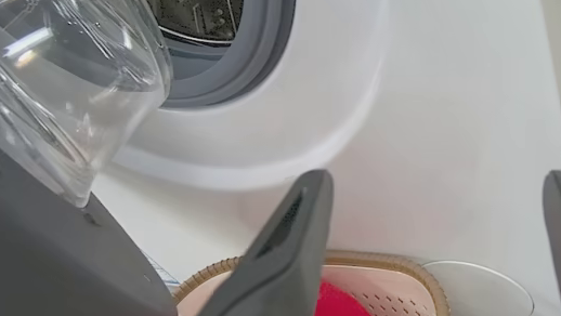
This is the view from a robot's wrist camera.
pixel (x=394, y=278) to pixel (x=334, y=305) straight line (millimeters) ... 54
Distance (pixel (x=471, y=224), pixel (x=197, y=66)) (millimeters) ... 243
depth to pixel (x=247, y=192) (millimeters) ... 485
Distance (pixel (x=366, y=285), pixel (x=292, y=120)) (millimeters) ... 166
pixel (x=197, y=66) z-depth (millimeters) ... 435
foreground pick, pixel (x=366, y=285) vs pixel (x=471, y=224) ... pixel (x=471, y=224)
